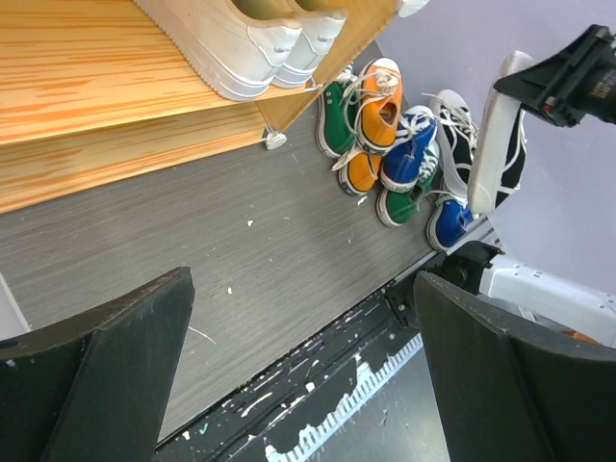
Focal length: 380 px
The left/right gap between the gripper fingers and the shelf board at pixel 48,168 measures 29.7 centimeters to the left.
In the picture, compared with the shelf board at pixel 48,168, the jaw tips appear lower.
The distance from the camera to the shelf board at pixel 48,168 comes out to 42.9 centimeters.
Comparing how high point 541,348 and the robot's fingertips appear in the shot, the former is lower.
